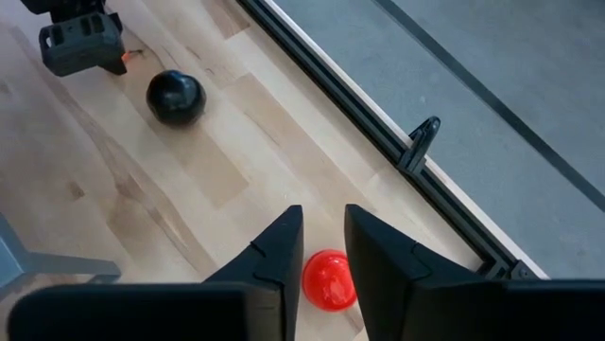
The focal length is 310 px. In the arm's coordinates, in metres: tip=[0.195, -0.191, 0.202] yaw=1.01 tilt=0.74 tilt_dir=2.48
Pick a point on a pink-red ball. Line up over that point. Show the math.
Pink-red ball: at (330, 280)
Spot straight below the gripper: (290, 264)
Gap right in the picture ≈ 0.032 m
Gap up in the picture ≈ -0.015 m
Picture right, in the arm's axes = (cos(yaw), sin(yaw)) = (cos(1.01), sin(1.01)) = (0.532, 0.847)
Picture up, in the arm's axes = (-sin(yaw), cos(yaw)) = (-0.847, 0.532)
Move = gap right × picture right + gap up × picture up = 0.032 × (0.532, 0.847) + (-0.015) × (-0.847, 0.532) = (0.030, 0.019) m
Target = tip + move = (0.195, -0.191) + (0.030, 0.019) = (0.225, -0.172) m
Distance to move = √(0.030² + 0.019²) = 0.036 m
Lined up before moving (within 0.02 m)? 0.036 ≥ 0.02, so no
